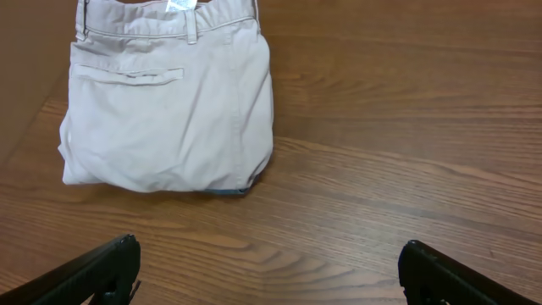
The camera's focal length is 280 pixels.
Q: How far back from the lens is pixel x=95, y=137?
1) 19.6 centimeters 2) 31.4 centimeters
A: 2
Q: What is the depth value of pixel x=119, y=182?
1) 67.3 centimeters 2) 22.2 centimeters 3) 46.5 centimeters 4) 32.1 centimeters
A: 4
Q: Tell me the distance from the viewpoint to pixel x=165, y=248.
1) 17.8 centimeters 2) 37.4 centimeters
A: 2
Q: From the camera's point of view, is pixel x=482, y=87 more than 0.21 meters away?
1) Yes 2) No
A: 1
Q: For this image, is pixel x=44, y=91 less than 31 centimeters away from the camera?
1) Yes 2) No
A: 2
